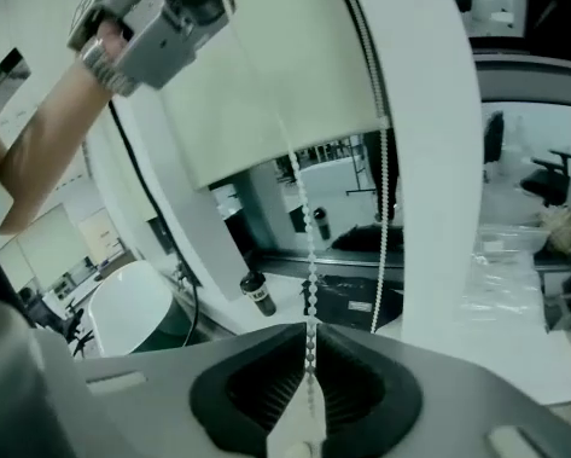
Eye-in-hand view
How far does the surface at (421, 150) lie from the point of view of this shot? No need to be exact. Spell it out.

one hundred thirty-four millimetres

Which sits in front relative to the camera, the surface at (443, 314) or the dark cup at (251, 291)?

the surface at (443, 314)

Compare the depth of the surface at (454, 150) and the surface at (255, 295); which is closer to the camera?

the surface at (454, 150)

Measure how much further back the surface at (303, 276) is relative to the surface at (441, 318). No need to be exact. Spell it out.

five hundred eighty-one millimetres

